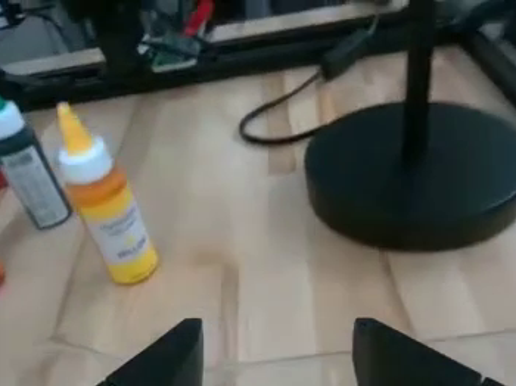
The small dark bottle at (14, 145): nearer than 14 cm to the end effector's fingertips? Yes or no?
no
